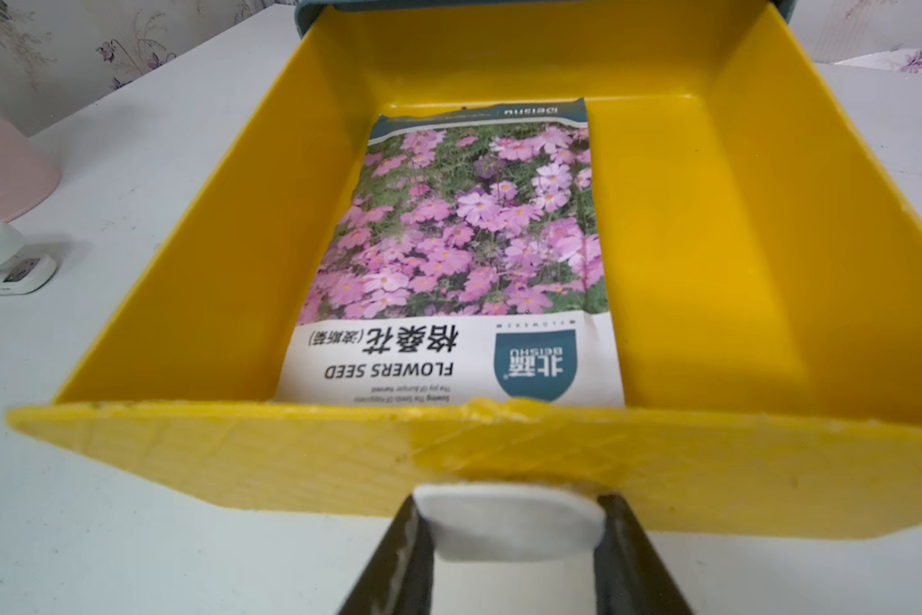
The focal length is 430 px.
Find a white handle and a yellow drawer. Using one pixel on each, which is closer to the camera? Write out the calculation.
White handle: at (509, 533), depth ≈ 8.6 cm
Yellow drawer: at (718, 290), depth ≈ 16.6 cm
Depths: 8.6 < 16.6
Closer to the camera: white handle
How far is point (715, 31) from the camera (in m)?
0.198
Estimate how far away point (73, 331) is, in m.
0.267
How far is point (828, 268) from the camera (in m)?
0.136
